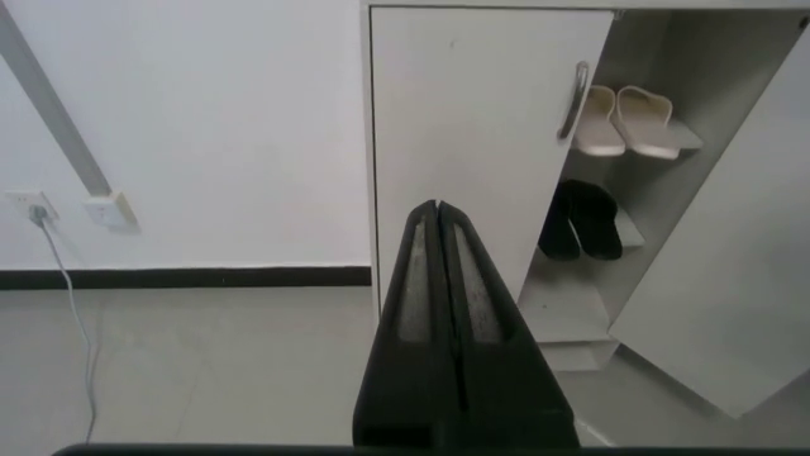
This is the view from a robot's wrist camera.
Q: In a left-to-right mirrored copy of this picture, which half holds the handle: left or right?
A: Left.
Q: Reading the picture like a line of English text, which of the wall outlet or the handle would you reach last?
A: The handle.
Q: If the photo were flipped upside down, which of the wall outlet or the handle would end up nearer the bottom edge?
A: The handle.
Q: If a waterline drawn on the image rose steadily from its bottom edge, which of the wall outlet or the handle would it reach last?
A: The handle.
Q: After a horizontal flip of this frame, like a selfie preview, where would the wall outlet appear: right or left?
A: Right.
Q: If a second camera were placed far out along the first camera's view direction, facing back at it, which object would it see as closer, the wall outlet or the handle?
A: The wall outlet.
